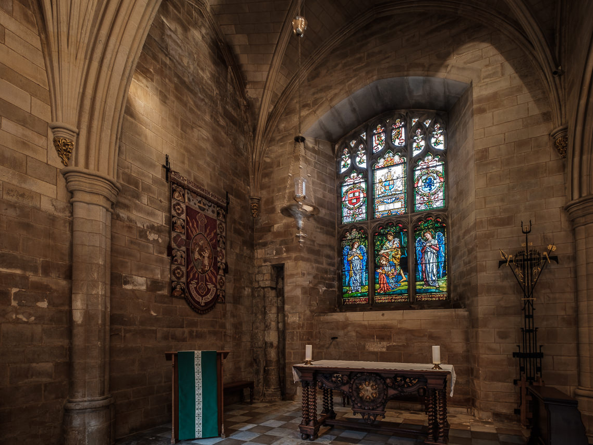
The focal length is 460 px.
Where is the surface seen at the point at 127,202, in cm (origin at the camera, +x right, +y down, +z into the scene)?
(-230, -27, 624)

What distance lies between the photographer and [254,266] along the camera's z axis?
9.54m

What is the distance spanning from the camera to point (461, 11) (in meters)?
8.04

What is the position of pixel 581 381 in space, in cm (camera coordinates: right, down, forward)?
(376, 209, 622)

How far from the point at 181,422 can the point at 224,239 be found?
3653 mm

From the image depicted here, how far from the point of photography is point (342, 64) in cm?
940

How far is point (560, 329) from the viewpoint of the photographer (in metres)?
6.49

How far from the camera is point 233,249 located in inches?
347

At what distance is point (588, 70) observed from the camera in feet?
20.4

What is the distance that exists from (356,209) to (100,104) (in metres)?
5.80

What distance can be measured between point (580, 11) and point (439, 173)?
11.4ft

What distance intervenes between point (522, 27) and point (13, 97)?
23.4ft

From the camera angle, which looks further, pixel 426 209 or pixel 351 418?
pixel 426 209

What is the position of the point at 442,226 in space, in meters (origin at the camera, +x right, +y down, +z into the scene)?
(2.75, 0.08, 8.85)

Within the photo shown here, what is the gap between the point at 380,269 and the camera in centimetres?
942

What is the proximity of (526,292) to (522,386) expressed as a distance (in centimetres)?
127

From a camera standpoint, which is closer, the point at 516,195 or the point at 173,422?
the point at 173,422

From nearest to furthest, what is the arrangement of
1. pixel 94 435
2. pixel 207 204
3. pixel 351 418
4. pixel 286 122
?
pixel 94 435 → pixel 351 418 → pixel 207 204 → pixel 286 122

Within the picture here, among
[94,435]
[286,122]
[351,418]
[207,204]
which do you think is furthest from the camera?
[286,122]

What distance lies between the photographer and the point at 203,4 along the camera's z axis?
8.49 metres

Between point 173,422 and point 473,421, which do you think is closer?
point 173,422

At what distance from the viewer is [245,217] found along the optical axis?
9.47 m

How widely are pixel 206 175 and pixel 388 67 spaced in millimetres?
3981
